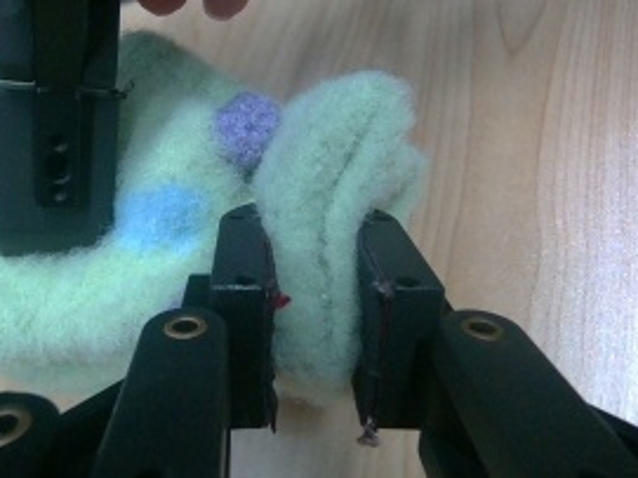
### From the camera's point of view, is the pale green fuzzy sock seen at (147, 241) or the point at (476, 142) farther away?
the point at (476, 142)

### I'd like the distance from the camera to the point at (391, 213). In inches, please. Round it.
about 4 in

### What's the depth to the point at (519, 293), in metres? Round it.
about 0.14 m

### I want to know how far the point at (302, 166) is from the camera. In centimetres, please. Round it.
about 9 cm

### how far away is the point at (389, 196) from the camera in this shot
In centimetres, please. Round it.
about 10 cm

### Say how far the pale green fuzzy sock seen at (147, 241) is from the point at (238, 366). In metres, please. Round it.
about 0.03 m

